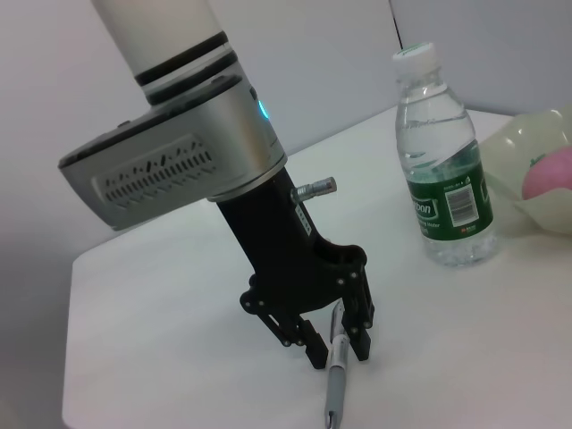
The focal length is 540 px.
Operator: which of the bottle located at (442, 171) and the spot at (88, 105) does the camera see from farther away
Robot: the spot at (88, 105)
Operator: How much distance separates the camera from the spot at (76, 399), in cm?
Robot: I'd say 47.8 centimeters.
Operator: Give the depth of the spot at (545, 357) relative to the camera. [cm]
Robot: Approximately 33.8 centimeters.
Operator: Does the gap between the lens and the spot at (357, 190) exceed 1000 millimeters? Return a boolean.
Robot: False
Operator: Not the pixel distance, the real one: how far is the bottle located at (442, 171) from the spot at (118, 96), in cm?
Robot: Straight line: 54.0 centimeters.
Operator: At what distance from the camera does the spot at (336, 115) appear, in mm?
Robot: Depth: 905 millimeters.
